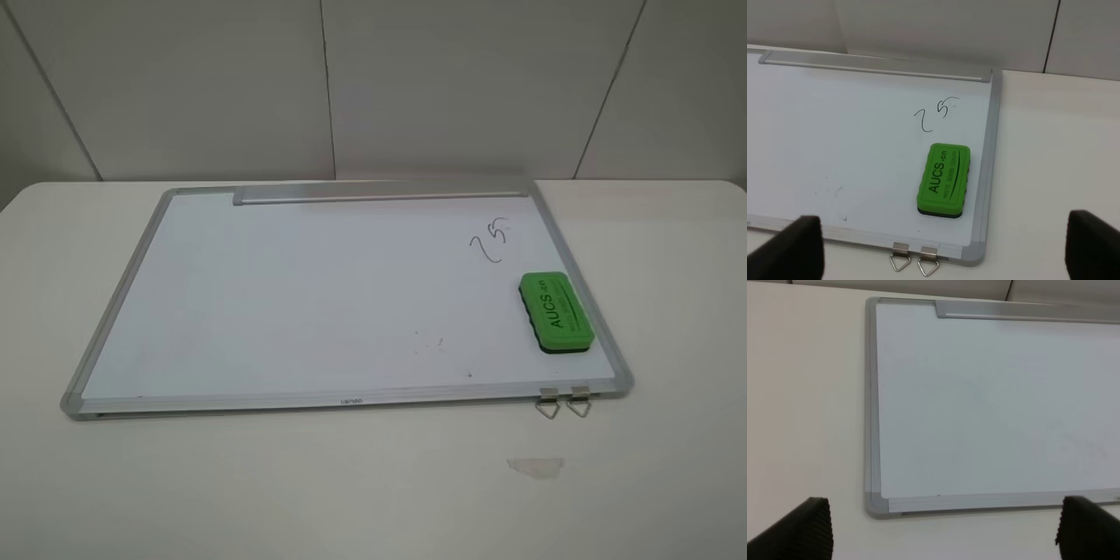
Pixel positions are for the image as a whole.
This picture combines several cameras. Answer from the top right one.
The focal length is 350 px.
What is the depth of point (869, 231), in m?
0.431
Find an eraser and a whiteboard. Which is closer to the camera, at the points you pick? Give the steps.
Eraser: at (944, 180), depth ≈ 44.8 cm
Whiteboard: at (834, 128), depth ≈ 56.7 cm
Compare the depths: 44.8 < 56.7
Answer: eraser
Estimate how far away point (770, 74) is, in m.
0.685
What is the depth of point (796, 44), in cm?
75.0
